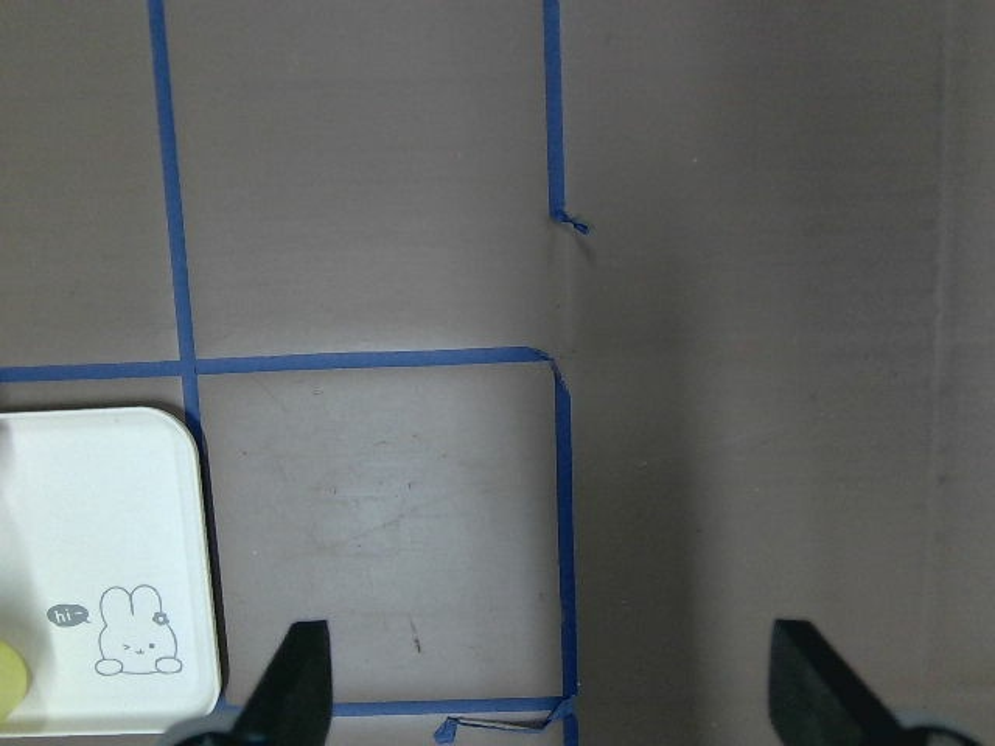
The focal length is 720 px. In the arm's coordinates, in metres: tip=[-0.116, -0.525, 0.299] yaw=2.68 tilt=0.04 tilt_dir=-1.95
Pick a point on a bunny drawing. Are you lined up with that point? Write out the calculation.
Bunny drawing: pixel (136, 636)
Where the gripper would land: (526, 428)
Gap right in the picture ~ -0.265 m
Gap up in the picture ~ -0.138 m
Picture right, in the arm's axes = (cos(yaw), sin(yaw)) = (cos(2.68), sin(2.68)) = (-0.895, 0.445)
Picture up, in the arm's axes = (-sin(yaw), cos(yaw)) = (-0.445, -0.895)
Move = gap right * picture right + gap up * picture up = -0.265 * (-0.895, 0.445) + (-0.138) * (-0.445, -0.895) = (0.299, 0.006) m
Target = tip + move = (-0.116, -0.525) + (0.299, 0.006) = (0.183, -0.519) m
Distance to move = sqrt(0.299**2 + 0.006**2) = 0.299 m
Lined up (within 0.02 m)? 0.299 >= 0.02, so no
